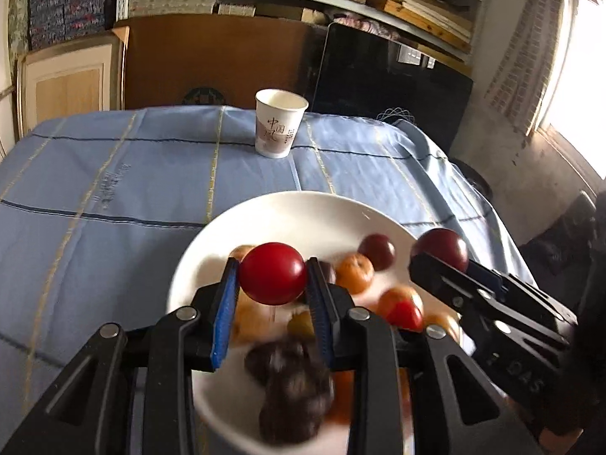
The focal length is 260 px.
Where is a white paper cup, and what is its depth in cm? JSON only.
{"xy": [281, 108], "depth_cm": 31.3}
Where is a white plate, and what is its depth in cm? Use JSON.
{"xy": [325, 226], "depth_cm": 27.0}
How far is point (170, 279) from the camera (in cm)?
20.8
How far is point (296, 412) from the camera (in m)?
0.107
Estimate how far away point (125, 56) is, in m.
0.846
